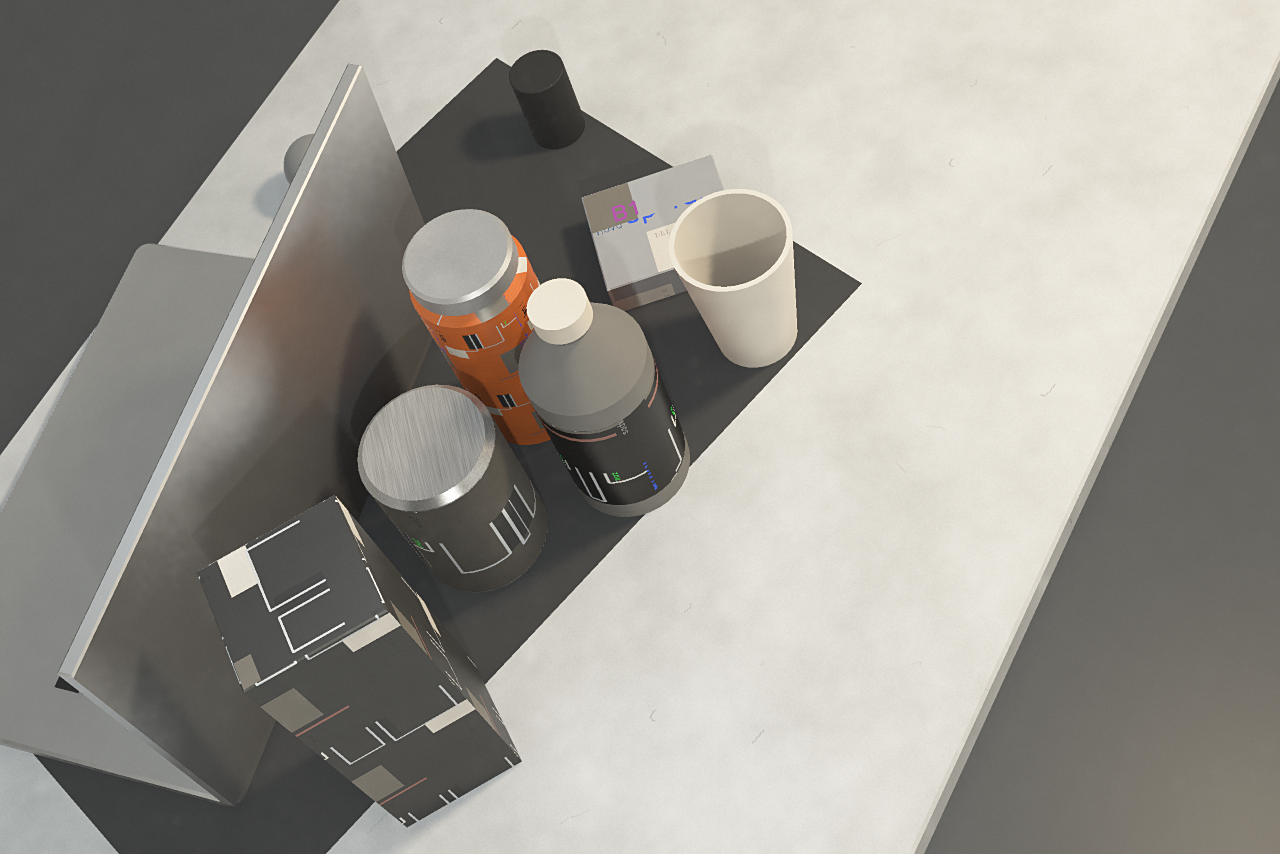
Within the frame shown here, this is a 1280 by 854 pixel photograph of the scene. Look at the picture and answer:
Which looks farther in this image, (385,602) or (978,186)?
(978,186)

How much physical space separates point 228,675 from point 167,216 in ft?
4.145

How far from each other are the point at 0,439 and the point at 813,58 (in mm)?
1198

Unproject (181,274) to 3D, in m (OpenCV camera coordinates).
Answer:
(-0.298, -0.099, 1.056)

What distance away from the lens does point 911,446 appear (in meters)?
0.893

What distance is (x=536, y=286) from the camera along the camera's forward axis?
33.81 inches

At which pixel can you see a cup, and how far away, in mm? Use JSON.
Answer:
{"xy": [734, 256], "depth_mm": 926}

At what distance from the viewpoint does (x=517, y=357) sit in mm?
867

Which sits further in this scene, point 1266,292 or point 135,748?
point 1266,292

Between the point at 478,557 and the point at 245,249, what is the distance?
0.327 m

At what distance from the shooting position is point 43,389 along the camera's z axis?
1.880 meters

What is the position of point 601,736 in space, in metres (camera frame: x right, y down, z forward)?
(-0.020, 0.162, 0.849)

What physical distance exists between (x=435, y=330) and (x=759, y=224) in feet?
0.628

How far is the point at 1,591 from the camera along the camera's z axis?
3.161ft

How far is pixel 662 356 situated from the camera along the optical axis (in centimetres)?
95.7

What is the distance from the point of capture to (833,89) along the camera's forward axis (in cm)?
102.9

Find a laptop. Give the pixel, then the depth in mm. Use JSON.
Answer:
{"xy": [215, 471], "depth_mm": 766}

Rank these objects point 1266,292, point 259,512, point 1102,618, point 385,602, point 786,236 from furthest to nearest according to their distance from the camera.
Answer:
point 1266,292
point 1102,618
point 786,236
point 259,512
point 385,602

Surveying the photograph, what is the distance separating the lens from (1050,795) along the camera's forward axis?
1.404m
